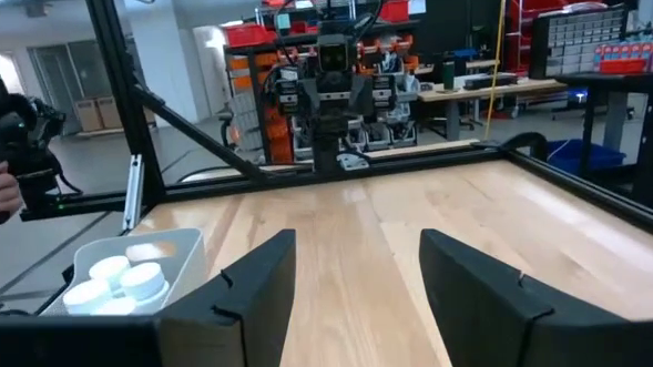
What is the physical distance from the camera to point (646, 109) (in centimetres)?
165.5

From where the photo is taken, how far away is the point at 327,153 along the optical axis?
0.723 m

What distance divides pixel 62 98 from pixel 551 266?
6327 millimetres

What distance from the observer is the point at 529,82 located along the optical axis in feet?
7.366

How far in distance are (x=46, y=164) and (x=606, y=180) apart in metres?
2.603

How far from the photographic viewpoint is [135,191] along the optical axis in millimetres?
655

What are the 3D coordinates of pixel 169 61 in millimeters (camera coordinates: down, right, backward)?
(-1757, -2269, -5103)

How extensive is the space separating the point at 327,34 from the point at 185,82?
5.246 meters

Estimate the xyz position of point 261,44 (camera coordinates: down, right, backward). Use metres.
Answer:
(-0.930, -0.439, -2.390)

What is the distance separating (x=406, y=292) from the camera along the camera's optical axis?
382 mm

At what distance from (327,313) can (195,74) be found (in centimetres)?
547.0

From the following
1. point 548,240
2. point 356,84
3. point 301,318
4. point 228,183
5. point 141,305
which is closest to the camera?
point 141,305

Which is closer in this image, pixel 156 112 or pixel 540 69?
pixel 156 112

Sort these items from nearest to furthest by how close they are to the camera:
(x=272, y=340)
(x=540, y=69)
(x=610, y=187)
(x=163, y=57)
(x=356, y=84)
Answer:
(x=272, y=340) < (x=356, y=84) < (x=610, y=187) < (x=540, y=69) < (x=163, y=57)

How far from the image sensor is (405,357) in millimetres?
304

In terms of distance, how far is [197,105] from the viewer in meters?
5.303

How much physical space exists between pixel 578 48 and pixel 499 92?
598 millimetres

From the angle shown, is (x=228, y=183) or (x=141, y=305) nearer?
(x=141, y=305)

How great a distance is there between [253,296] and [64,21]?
6420 mm

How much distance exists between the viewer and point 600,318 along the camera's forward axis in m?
0.057

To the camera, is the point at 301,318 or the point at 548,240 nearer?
the point at 301,318

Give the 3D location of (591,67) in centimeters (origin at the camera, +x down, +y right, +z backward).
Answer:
(-73.4, 166.8, -225.1)

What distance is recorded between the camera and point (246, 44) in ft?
7.915
